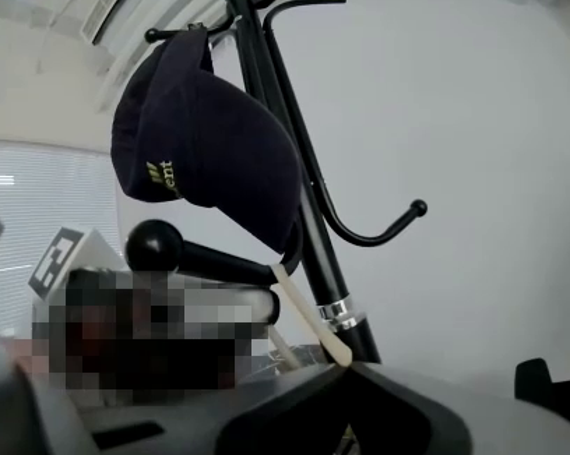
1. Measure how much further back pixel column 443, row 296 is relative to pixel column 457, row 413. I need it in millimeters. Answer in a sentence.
That's about 523 mm.
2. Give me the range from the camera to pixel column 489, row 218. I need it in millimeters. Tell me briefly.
Depth: 488 mm.
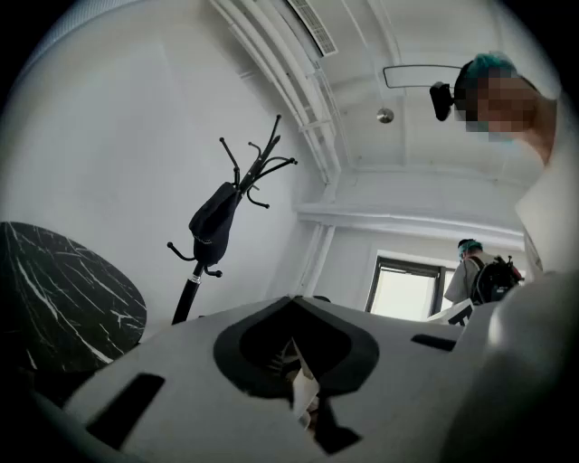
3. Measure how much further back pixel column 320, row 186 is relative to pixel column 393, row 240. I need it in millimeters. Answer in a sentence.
That's about 645 mm.
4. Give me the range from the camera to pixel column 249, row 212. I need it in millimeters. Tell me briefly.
Depth: 1307 mm.
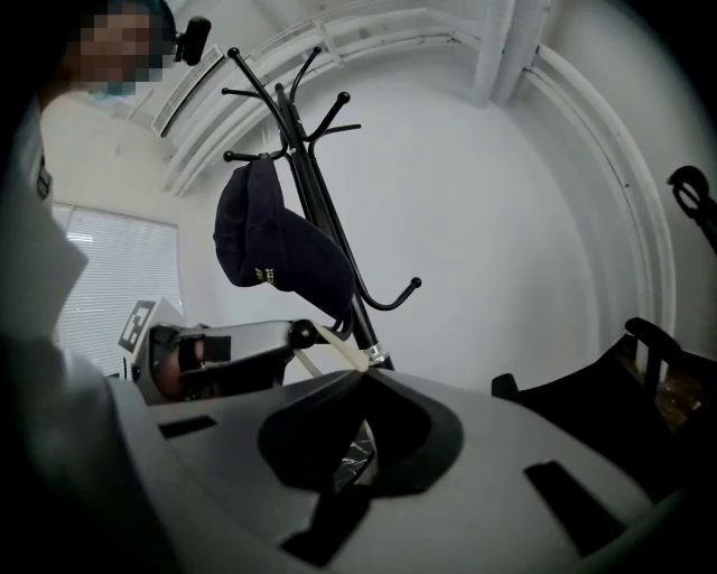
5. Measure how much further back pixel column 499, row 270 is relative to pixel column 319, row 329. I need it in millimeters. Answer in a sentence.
That's about 530 mm.
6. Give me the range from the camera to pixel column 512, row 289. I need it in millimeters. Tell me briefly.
Depth: 660 mm.
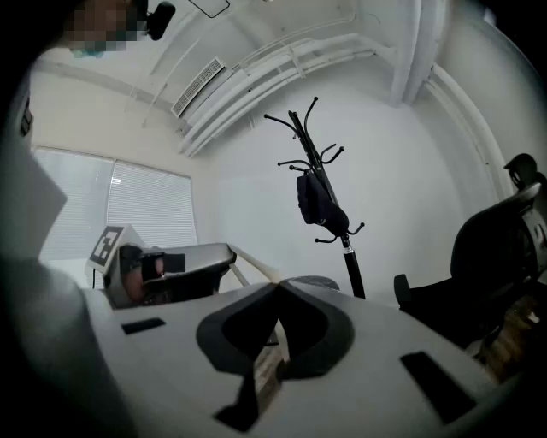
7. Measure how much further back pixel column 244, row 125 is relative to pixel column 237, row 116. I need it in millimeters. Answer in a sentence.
That's about 218 mm.
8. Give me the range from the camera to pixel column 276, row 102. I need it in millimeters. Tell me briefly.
Depth: 1392 mm.
